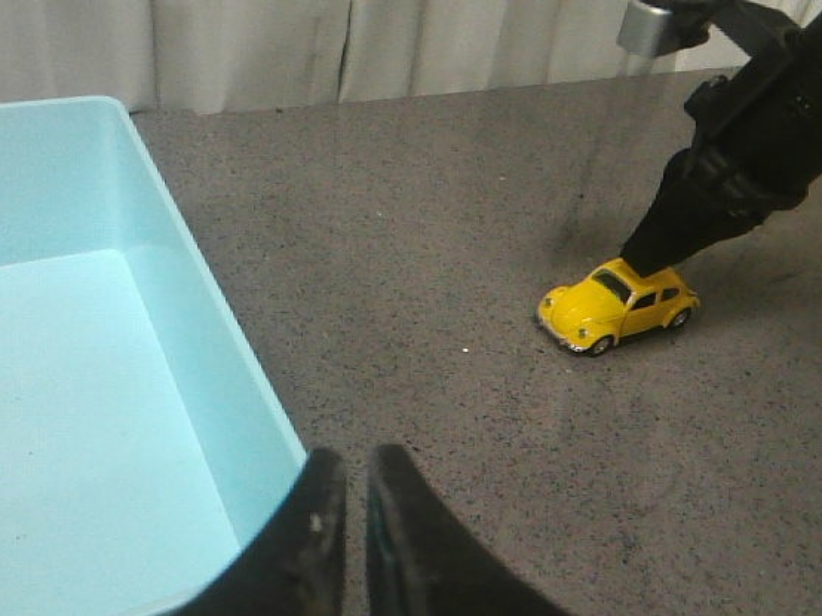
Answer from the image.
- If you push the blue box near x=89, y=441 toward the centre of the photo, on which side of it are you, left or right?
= left
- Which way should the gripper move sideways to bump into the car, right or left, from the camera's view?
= right
